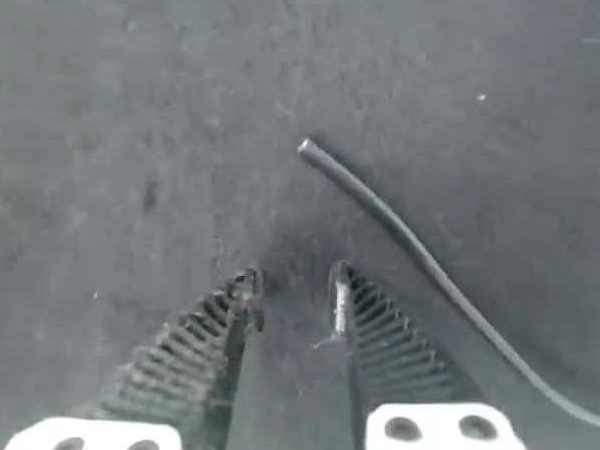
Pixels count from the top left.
* **further back: the spot at <144, 27> or the spot at <468, 393>:** spot at <144, 27>
* **farther of the spot at <201, 180> and the spot at <401, 408>:** spot at <201, 180>
* **depth at the spot at <481, 204> (inches):** 4.8
* **estimated depth of the spot at <304, 216> (inches):** 5.1
* **the spot at <150, 80> distance to camera (inches):** 4.6
